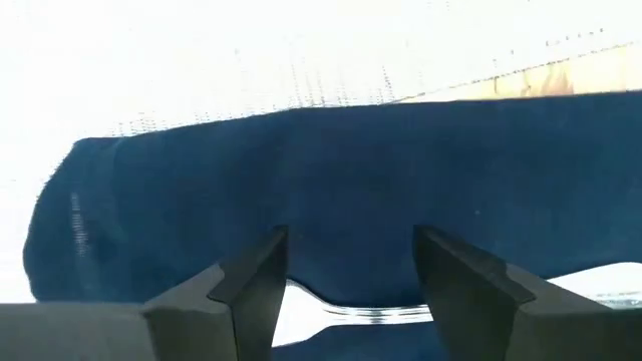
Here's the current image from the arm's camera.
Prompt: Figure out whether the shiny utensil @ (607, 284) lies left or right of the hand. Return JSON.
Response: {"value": "right"}

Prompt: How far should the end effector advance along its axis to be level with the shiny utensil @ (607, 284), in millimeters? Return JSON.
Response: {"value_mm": 6}

